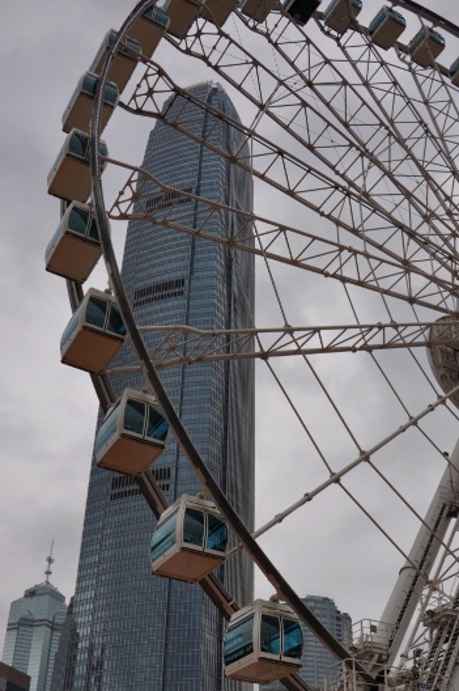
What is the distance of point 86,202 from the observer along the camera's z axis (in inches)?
937

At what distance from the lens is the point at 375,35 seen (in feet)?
107

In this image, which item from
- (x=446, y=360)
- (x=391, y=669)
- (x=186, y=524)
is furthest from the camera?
(x=446, y=360)

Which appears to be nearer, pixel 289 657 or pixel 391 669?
pixel 289 657

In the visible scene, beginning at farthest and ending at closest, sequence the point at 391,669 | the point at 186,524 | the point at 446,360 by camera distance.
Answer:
the point at 446,360
the point at 391,669
the point at 186,524

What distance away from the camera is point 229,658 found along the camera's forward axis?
1991cm

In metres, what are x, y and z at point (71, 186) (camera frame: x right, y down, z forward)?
(-3.88, -3.88, 23.87)

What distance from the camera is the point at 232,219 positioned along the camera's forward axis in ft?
84.5

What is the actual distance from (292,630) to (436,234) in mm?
12828

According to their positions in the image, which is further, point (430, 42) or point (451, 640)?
point (430, 42)

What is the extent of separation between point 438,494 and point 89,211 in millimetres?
13475

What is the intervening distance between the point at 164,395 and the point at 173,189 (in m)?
5.99

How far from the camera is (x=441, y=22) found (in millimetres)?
33490

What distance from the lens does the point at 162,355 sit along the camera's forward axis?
22.2 meters

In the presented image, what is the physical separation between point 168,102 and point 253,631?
13411 millimetres

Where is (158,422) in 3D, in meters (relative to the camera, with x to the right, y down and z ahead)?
(-1.51, 1.65, 20.50)

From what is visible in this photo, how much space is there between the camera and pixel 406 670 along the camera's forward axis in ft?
73.1

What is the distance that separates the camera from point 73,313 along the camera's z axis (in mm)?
21856

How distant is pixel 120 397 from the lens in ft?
67.0

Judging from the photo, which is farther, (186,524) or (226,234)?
(226,234)

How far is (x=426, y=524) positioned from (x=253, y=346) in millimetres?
6699

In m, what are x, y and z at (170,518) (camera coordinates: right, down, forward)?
(-1.23, 3.62, 19.82)

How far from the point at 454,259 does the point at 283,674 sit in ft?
42.7
